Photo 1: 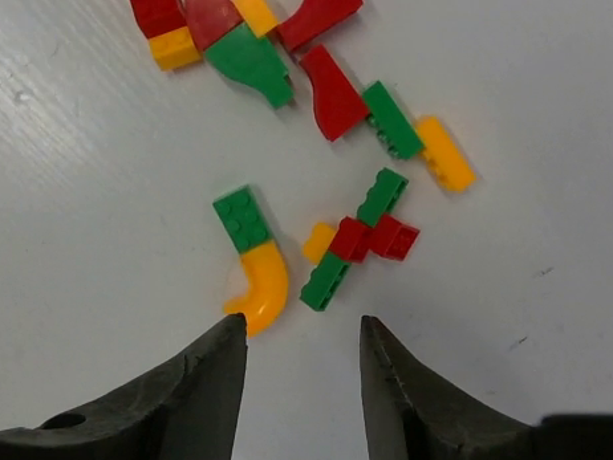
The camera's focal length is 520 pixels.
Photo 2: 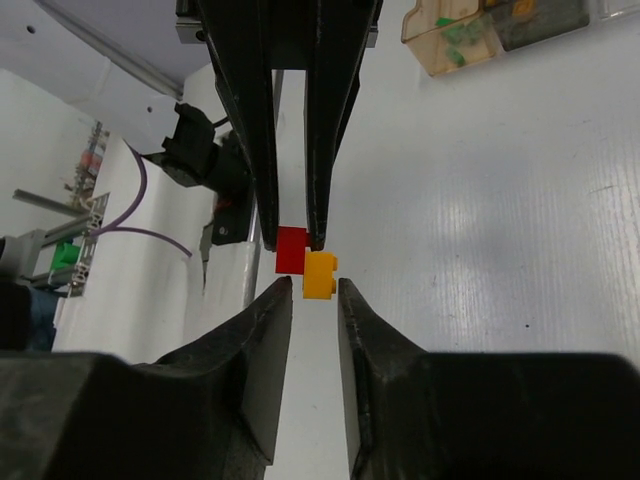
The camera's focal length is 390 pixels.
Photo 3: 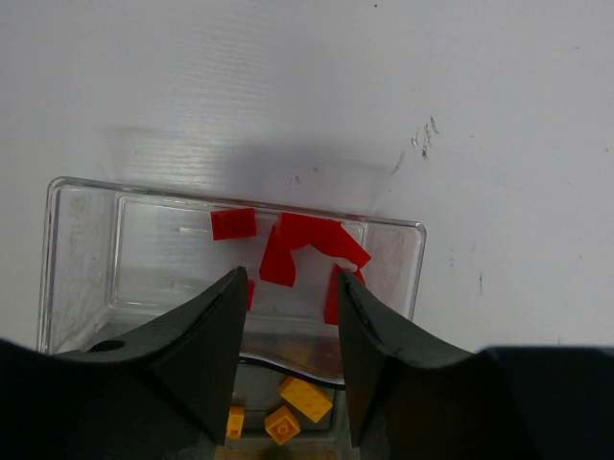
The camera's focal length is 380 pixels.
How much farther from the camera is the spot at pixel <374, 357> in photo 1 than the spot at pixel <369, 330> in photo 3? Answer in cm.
2.0 cm
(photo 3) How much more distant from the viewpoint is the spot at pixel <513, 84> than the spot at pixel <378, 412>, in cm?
approximately 16.6 cm
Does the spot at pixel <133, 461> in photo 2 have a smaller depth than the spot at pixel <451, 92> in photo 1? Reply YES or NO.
YES
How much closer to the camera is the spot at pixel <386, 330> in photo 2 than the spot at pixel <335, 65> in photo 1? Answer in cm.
10.4 cm
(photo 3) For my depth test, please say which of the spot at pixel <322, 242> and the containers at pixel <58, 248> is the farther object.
the spot at pixel <322, 242>
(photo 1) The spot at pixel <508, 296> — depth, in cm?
approximately 24.0 cm
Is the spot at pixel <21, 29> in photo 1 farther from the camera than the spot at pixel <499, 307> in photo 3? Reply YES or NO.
NO
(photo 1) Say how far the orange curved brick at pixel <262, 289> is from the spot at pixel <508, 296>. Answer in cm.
approximately 11.6 cm
